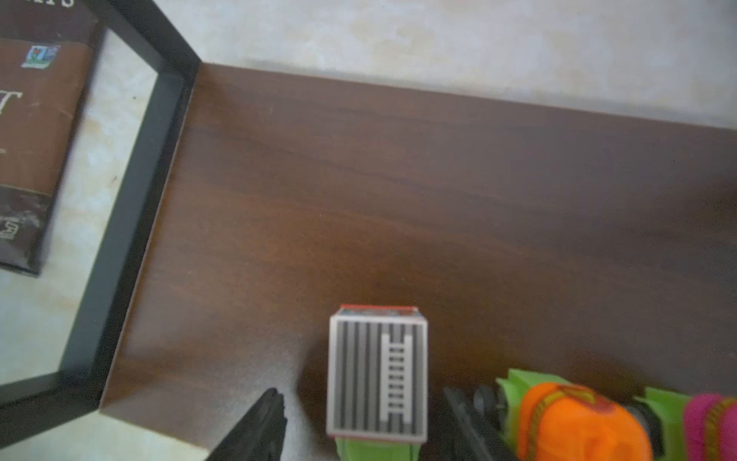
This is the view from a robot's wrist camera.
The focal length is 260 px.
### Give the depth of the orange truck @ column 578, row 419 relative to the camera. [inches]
Roughly 2.5 in from the viewpoint.

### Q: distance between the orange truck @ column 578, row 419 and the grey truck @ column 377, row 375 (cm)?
Close to 5.1 cm.

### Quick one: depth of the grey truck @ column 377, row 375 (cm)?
The depth is 6.9 cm.

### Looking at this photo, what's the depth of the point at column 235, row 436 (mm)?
Its depth is about 68 mm.

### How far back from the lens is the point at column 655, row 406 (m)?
0.086 m or so.

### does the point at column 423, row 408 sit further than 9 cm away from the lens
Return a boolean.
false

